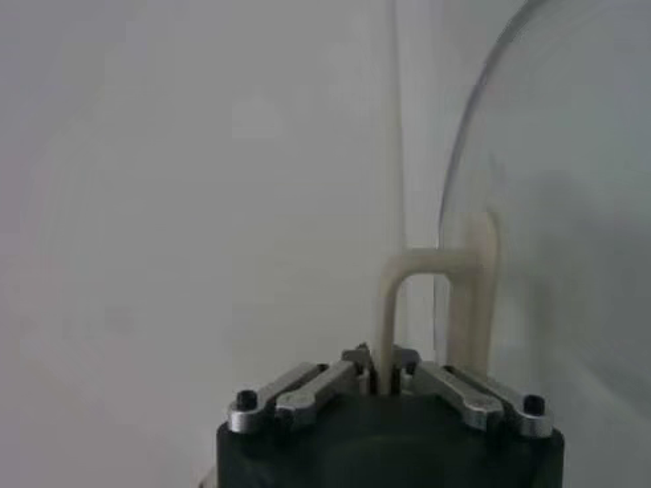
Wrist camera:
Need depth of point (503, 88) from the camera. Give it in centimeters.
21.7 centimeters
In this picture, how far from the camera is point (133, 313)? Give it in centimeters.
56.2 centimeters
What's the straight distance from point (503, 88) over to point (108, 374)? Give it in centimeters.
58.1 centimeters
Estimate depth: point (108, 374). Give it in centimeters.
58.7 centimeters
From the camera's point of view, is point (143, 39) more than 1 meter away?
no
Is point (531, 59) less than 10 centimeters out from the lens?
no
